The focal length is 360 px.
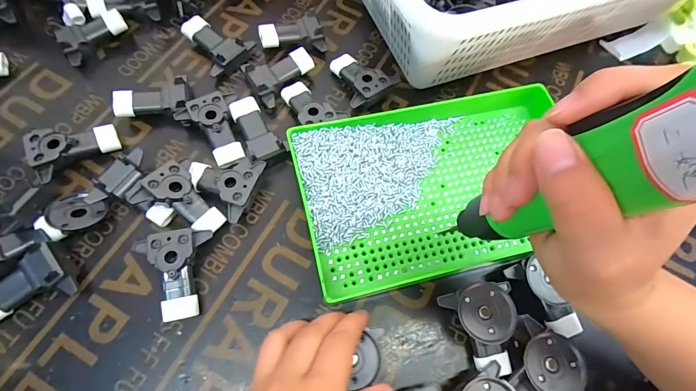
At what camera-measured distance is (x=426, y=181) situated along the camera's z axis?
31.8 cm

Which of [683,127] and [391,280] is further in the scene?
[391,280]

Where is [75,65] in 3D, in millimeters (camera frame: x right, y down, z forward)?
(-271, -130, 352)

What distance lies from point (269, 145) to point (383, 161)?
0.334 ft

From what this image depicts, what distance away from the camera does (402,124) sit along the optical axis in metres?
0.331

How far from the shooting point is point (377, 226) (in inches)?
11.78

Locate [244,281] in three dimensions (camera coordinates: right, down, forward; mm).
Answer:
(-83, 69, 286)

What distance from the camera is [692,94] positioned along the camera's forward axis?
0.106m

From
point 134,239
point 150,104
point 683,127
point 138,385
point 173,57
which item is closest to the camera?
point 683,127

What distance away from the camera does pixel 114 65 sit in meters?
0.372

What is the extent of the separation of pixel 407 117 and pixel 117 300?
0.286 meters

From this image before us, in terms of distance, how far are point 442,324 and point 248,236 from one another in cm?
17.5

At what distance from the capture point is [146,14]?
1.260 ft

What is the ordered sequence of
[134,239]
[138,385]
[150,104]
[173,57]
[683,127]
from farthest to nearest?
[173,57]
[150,104]
[134,239]
[138,385]
[683,127]

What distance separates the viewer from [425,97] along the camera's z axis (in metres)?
0.373

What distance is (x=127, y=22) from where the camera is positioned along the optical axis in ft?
1.260

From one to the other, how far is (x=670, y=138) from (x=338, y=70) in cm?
30.1

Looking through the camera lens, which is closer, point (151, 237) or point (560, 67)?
point (151, 237)

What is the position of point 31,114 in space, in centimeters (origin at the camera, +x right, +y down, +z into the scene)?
(-30.0, -7.7, 33.5)

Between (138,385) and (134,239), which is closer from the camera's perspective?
(138,385)

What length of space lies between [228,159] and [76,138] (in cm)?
13.2

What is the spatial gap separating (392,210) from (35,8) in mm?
451

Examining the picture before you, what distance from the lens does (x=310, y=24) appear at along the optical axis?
1.243ft
